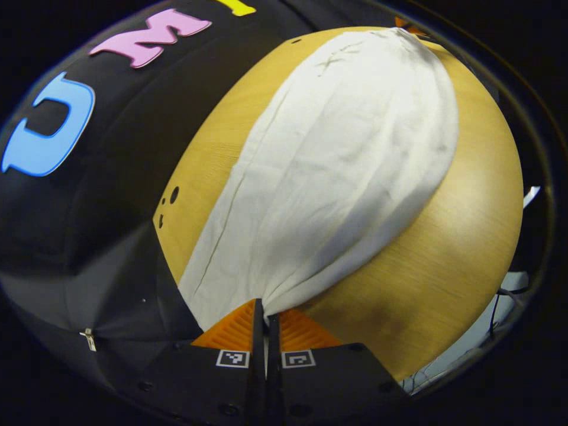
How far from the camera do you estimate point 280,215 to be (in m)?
0.195

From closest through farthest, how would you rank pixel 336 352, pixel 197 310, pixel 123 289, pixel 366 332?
pixel 336 352, pixel 366 332, pixel 197 310, pixel 123 289

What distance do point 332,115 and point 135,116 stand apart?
19.90 inches

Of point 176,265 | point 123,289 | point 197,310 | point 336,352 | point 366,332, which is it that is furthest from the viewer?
point 123,289

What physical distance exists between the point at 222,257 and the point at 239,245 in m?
0.036

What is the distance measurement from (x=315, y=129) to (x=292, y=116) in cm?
7.3

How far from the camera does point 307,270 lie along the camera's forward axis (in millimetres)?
146

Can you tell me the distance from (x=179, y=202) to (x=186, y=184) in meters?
0.053

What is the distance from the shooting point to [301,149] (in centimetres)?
21.4

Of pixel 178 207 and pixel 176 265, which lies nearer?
pixel 176 265

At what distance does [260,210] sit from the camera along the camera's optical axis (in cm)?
22.7

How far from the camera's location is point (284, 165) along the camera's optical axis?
23.0 centimetres

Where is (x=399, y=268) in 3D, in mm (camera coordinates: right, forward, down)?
(88, 118, 46)

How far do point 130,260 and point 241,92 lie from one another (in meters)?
0.692

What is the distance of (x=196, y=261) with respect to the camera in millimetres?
268

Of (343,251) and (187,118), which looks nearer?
(343,251)

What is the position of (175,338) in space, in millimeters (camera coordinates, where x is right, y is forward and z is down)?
(-323, 388, 441)

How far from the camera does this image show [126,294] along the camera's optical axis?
1.258 ft

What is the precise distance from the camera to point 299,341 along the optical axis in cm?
8.0

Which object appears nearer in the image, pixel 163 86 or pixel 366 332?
pixel 366 332

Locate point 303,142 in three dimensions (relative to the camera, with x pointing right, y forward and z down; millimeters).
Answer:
(26, 218, -99)

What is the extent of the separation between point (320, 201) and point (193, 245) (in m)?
0.234

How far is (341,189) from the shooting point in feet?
0.531
